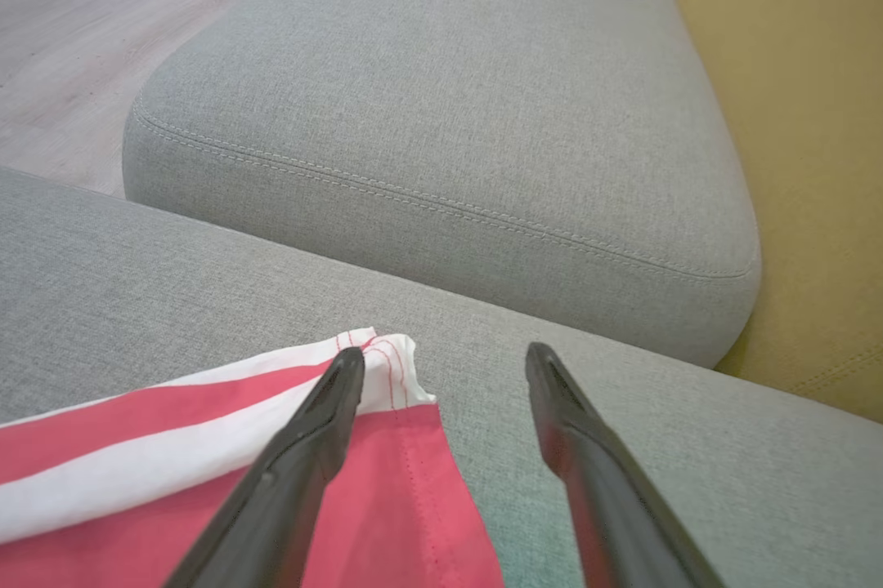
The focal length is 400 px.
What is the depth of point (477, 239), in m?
0.303
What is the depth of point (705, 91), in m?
0.418
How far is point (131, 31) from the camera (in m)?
1.013
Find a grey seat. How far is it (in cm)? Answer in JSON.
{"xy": [472, 145], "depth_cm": 30.1}
